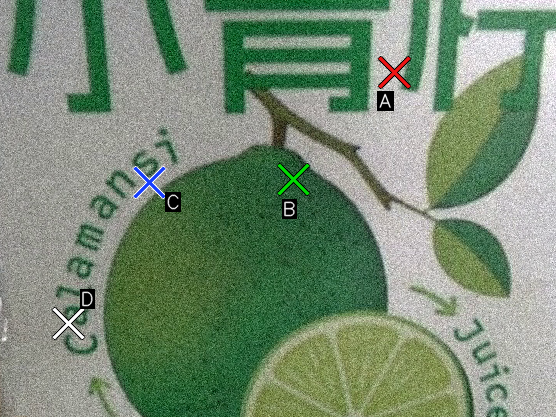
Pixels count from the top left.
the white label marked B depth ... 5cm
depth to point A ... 5cm
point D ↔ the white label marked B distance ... 2cm
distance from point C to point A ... 2cm
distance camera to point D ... 5cm
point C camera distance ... 5cm
